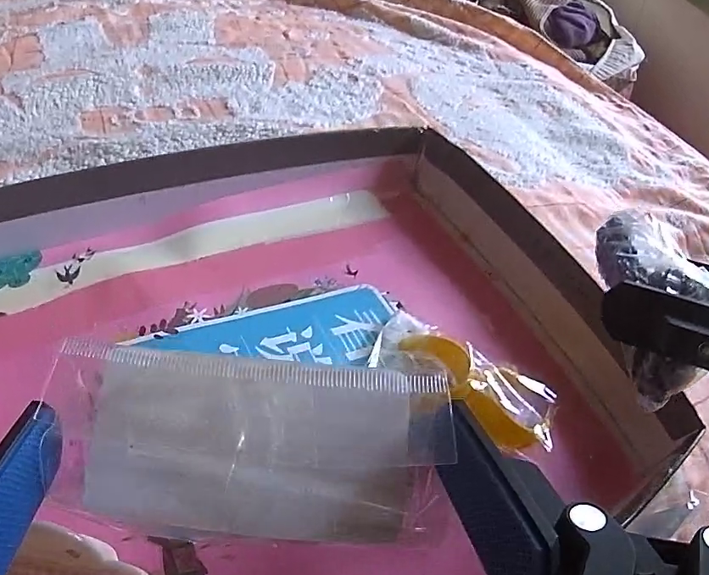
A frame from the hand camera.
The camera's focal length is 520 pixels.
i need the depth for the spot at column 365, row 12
22.4 in.
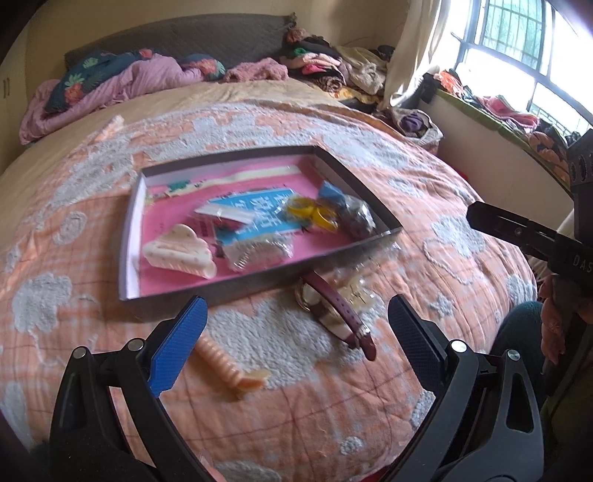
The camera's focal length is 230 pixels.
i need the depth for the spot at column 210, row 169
12.9 in.
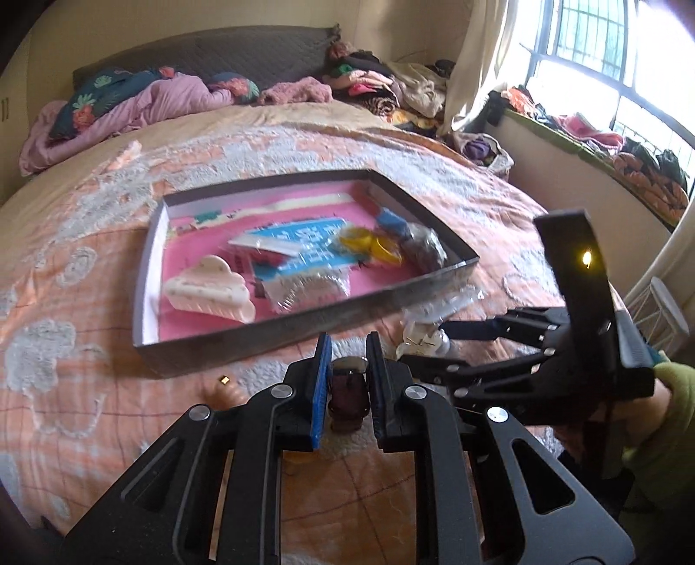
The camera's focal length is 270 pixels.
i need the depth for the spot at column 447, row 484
1.7 in.
